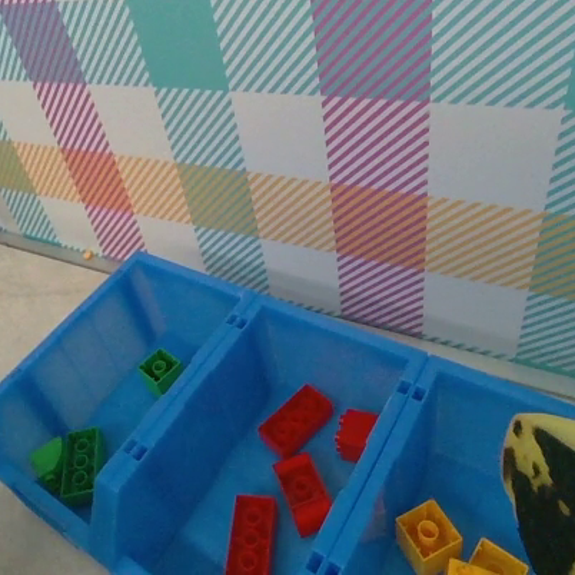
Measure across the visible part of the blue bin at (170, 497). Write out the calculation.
Real size ≈ 14.7 cm
Opposite edges: (169, 413), (354, 504)
Apparent size = √((354 − 169)² + (504 − 413)²) = 206 px
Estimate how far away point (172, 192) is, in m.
0.641
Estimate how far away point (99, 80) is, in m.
0.583
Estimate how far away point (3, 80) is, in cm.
66.2
